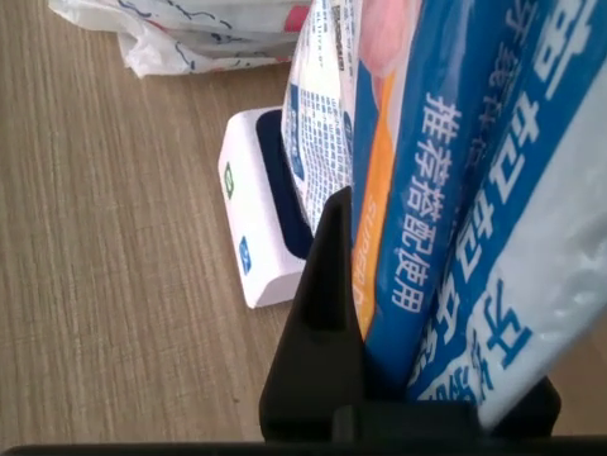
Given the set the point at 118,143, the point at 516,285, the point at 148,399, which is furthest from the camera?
the point at 118,143

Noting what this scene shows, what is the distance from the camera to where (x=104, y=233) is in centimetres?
21.7

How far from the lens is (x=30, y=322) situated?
0.635ft

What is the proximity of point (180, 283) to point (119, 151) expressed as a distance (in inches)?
3.27

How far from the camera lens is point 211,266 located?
8.77 inches

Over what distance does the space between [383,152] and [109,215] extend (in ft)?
0.624

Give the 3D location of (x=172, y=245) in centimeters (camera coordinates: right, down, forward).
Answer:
(-6.8, 0.9, 22.2)

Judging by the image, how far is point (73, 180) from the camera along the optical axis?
0.737 feet

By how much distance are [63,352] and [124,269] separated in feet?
0.145

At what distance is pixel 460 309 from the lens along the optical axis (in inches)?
2.56

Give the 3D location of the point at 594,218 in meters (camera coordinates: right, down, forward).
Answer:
(0.034, -0.001, 0.045)

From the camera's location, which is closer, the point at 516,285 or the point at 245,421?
the point at 516,285

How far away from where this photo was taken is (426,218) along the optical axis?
64 millimetres

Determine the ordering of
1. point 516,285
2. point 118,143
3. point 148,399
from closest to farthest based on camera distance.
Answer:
point 516,285, point 148,399, point 118,143

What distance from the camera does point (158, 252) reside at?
0.719 feet

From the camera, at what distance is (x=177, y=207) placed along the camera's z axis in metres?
0.231

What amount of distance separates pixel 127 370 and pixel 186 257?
59mm

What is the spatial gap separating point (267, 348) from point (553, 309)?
0.177 metres

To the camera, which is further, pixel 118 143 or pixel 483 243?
pixel 118 143

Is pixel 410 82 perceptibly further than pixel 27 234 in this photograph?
No

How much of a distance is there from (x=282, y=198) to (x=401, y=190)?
5.07 inches

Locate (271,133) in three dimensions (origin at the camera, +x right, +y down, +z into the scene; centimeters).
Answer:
(-1.5, -4.6, 20.3)

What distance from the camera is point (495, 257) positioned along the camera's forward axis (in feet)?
0.190
